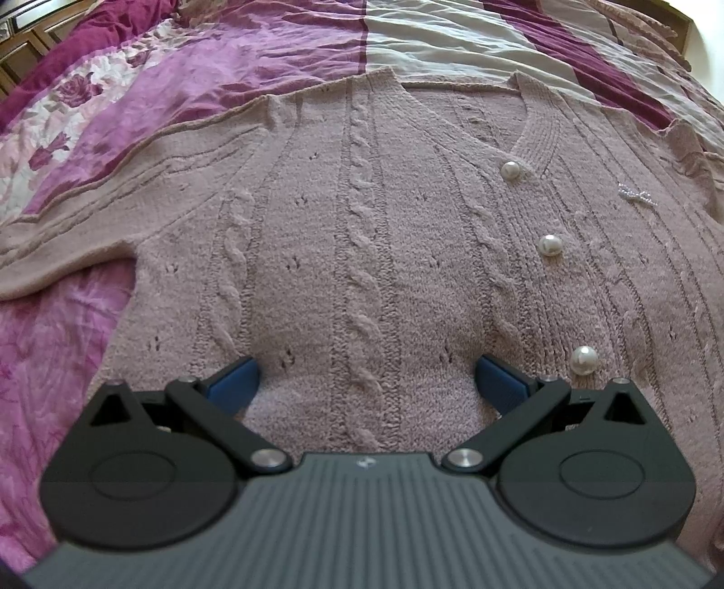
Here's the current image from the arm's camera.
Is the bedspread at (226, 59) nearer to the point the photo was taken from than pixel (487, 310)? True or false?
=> False
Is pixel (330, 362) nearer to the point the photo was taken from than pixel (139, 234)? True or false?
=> True
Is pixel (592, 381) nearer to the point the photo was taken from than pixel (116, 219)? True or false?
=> True
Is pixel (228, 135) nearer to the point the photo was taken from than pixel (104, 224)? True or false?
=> False
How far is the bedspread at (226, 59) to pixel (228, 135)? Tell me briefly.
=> Just about 10.8 in.
